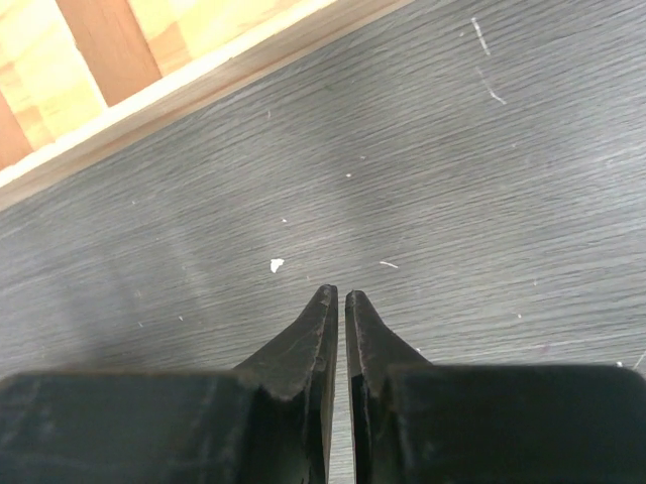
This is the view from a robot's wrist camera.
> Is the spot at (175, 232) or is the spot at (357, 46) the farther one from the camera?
the spot at (175, 232)
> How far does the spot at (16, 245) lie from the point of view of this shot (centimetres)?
31.6cm
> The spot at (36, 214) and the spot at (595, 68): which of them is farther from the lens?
the spot at (36, 214)
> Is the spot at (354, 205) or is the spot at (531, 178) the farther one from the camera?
the spot at (354, 205)
